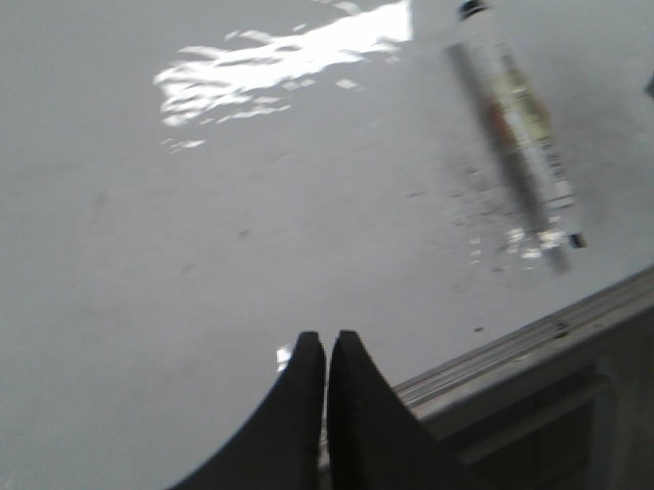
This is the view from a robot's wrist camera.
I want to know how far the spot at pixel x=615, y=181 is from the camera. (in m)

0.287 m or so.

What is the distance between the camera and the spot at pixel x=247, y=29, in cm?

25.8 cm from the camera.

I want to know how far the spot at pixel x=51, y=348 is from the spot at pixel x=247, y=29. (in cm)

Best guess: 17.4 cm.

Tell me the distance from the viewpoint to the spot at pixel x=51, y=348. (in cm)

That's 20.9 cm.

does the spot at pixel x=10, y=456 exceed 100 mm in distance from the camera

yes

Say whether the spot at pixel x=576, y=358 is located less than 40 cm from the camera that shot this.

yes

